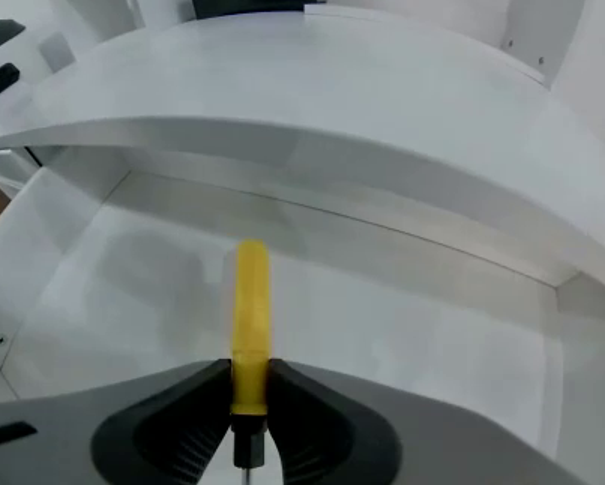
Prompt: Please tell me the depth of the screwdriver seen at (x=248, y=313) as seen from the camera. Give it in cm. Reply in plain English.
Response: Roughly 10.5 cm.

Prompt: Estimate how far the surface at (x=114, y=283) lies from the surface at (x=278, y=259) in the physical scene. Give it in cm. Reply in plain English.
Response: About 14.6 cm.

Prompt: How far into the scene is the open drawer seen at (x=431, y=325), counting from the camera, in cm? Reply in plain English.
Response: Its depth is about 16.1 cm.

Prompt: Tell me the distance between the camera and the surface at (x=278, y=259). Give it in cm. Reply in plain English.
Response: It's 17.8 cm away.

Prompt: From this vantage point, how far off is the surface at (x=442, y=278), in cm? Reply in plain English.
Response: Roughly 18.1 cm.

